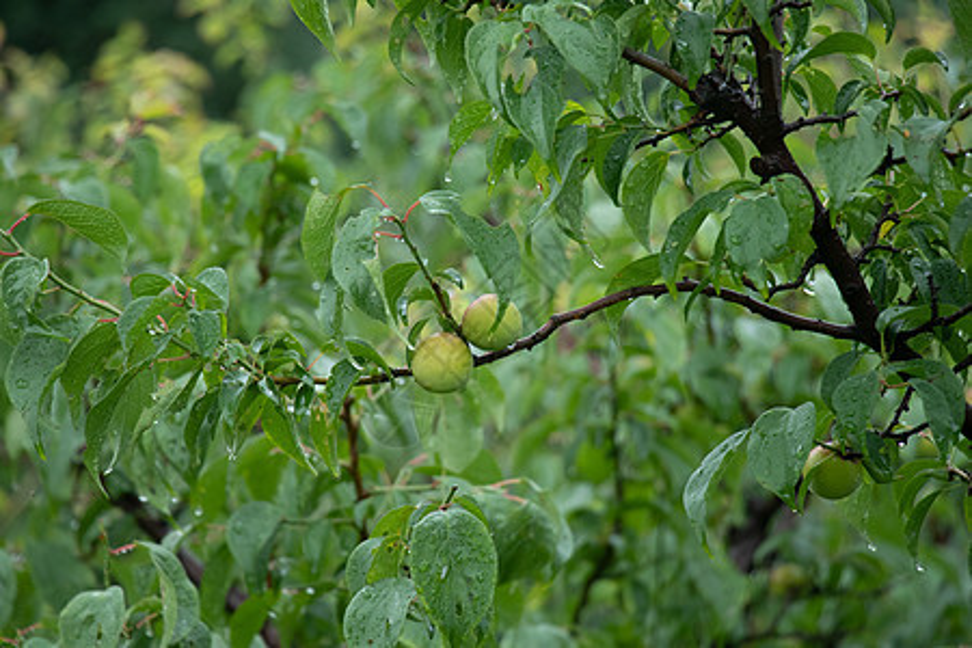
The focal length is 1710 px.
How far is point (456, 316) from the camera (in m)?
1.162
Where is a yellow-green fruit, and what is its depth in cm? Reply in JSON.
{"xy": [441, 363], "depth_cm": 113.2}
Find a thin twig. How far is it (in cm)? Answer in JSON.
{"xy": [614, 301], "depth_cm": 113.8}
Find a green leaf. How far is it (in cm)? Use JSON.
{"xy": [709, 480], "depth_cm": 110.7}
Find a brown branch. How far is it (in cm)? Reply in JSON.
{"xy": [817, 119], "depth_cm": 109.6}
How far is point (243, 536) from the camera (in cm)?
140.4
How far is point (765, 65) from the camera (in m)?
1.095
